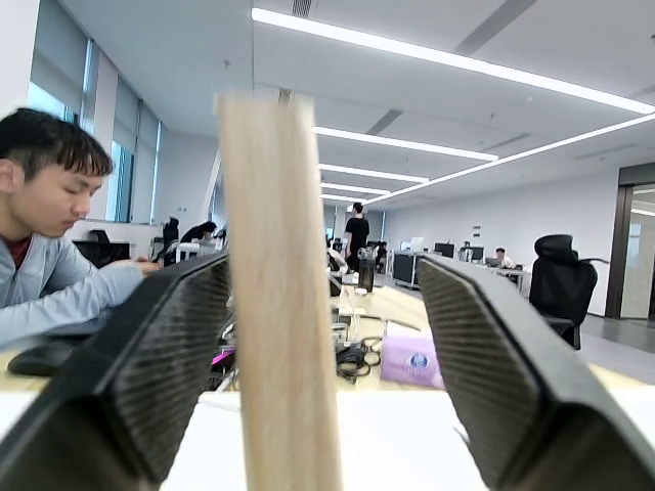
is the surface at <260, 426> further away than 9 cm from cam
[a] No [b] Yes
[a]
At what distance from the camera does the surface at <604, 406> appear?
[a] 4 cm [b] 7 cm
[a]
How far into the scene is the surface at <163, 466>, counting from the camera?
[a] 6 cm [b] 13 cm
[a]
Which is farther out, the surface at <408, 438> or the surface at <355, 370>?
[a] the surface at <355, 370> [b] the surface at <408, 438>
[a]
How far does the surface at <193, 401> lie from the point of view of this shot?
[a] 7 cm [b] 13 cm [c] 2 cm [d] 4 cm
[a]
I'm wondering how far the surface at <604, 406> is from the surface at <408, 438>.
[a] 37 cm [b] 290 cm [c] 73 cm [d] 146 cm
[a]
